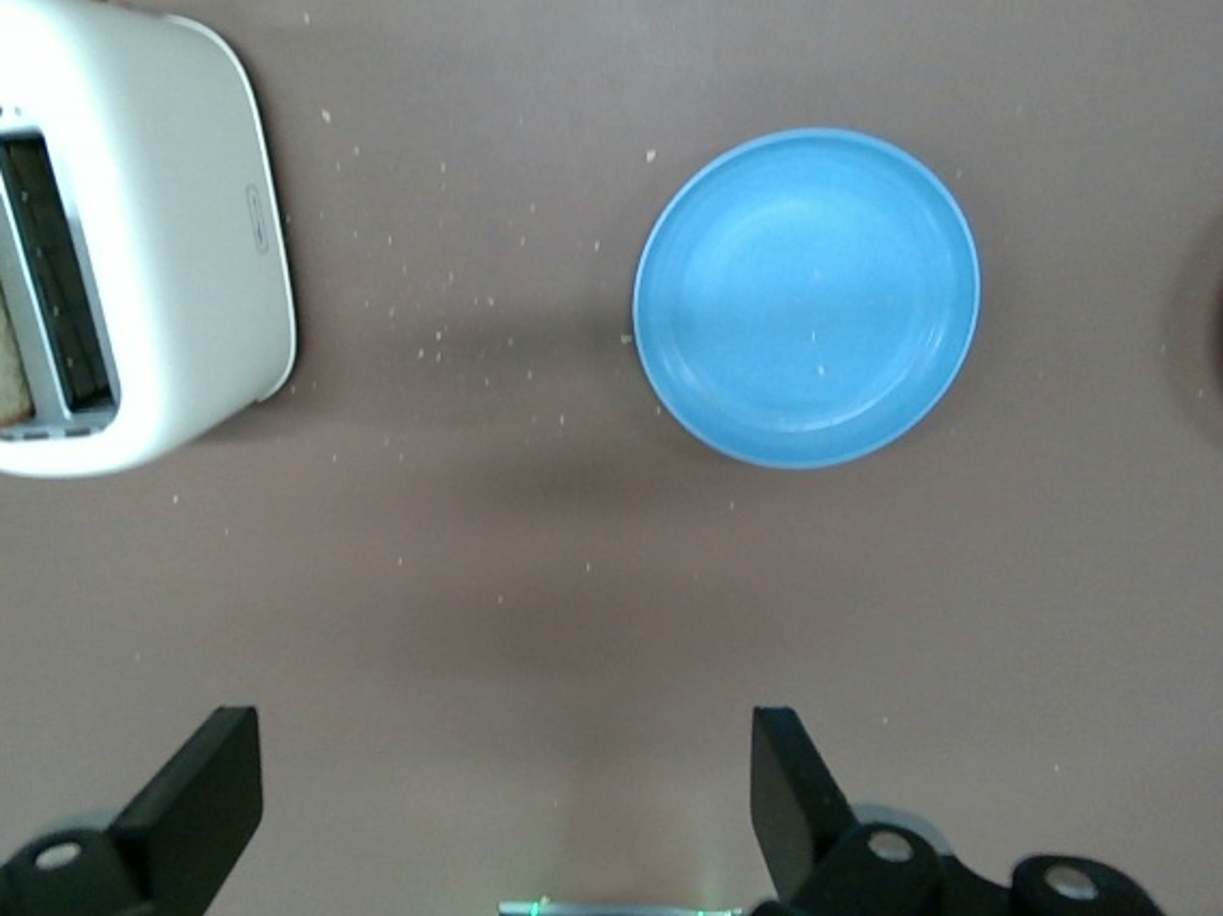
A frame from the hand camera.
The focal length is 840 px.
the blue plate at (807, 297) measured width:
199 millimeters
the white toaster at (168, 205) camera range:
392 millimeters
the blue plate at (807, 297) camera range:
501 millimeters
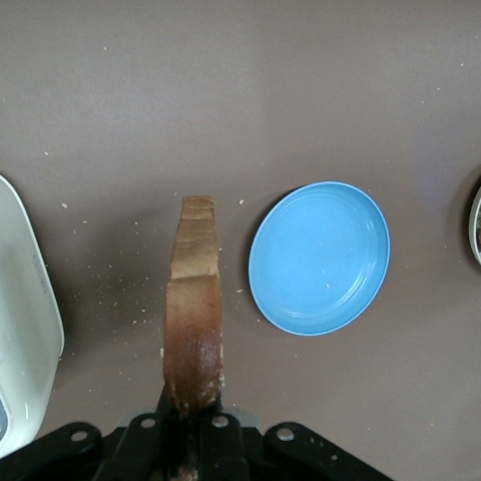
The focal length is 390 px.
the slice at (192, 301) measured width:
18 millimeters
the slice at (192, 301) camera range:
127 millimeters
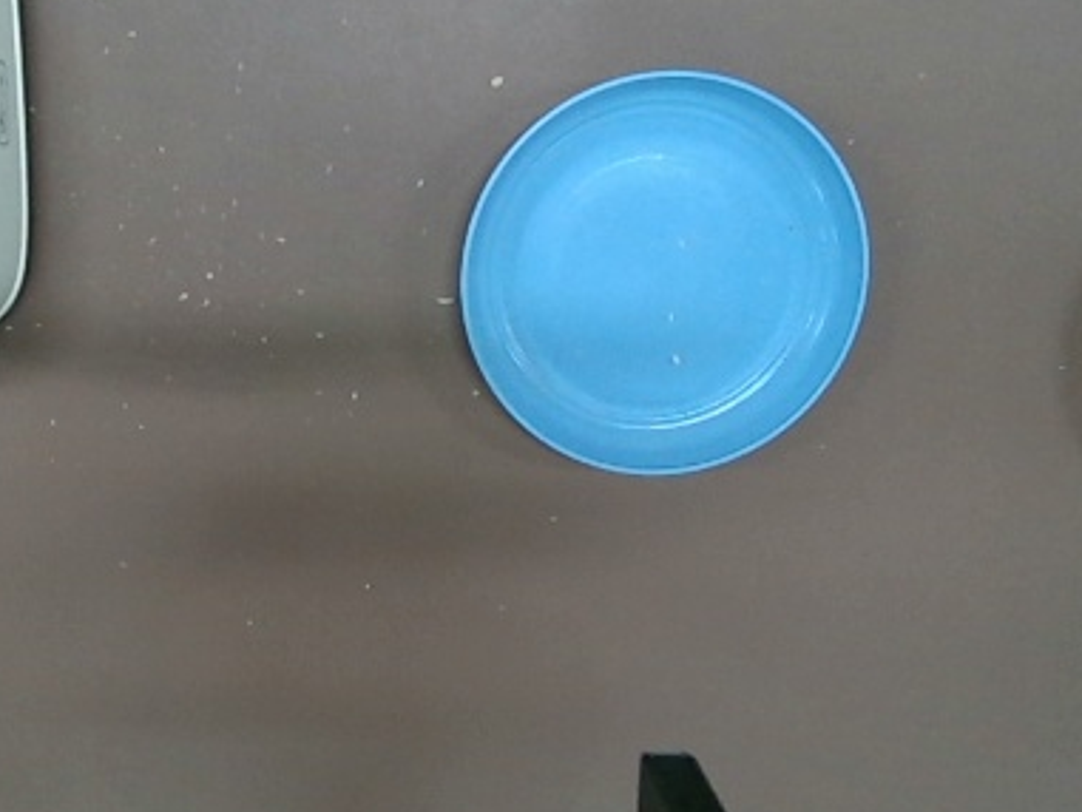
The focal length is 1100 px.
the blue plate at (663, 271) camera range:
550 millimeters
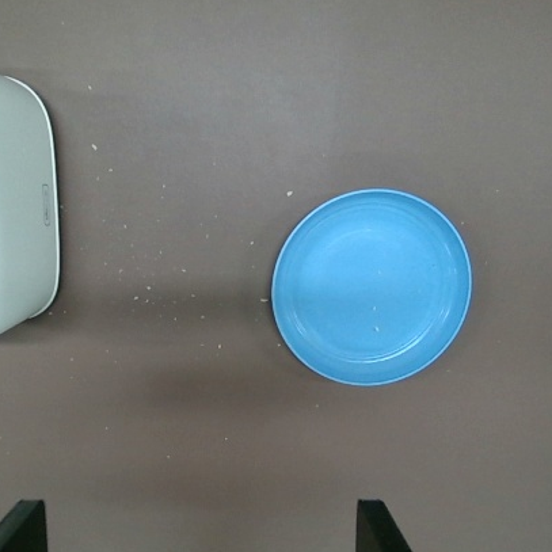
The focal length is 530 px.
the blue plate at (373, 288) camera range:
537 millimeters
